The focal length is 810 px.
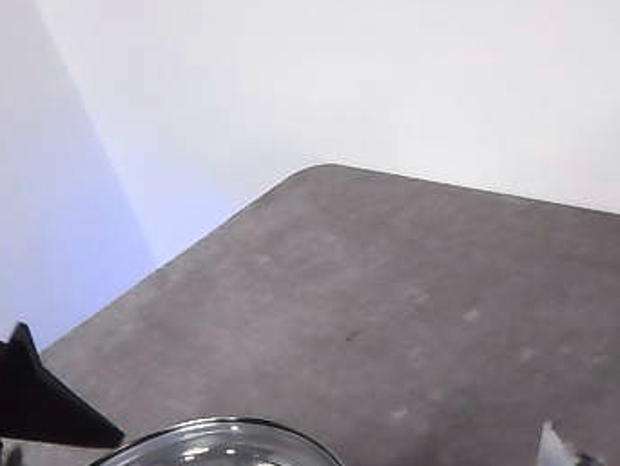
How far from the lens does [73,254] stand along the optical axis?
1.636 metres

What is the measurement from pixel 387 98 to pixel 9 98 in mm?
789

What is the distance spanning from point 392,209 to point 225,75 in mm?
373

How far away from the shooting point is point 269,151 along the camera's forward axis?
124.2 cm

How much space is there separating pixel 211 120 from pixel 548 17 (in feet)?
2.069

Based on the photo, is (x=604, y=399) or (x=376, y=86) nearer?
(x=604, y=399)

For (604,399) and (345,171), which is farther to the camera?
(345,171)

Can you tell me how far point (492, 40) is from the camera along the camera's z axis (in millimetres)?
859

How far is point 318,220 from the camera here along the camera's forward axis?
1.017 m

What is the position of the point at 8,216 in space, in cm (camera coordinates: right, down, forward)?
(-56.6, -3.0, 153.0)

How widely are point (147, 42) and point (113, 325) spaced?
551 millimetres

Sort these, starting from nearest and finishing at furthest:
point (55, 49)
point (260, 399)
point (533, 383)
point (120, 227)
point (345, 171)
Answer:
point (533, 383), point (260, 399), point (345, 171), point (55, 49), point (120, 227)

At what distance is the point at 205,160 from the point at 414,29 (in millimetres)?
554

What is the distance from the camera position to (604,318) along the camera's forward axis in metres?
0.722

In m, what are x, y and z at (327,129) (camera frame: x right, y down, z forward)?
(0.023, -0.138, 1.116)

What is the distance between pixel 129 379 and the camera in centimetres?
83.9

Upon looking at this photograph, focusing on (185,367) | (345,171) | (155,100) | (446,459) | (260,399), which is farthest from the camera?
(155,100)

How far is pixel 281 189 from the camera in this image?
1116 millimetres

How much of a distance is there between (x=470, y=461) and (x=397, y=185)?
0.474 meters

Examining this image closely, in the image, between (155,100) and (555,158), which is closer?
(555,158)

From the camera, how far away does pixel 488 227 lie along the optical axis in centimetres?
89.8

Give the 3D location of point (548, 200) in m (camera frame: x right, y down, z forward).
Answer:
(0.261, -0.035, 0.913)

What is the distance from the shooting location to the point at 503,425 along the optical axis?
2.131 ft
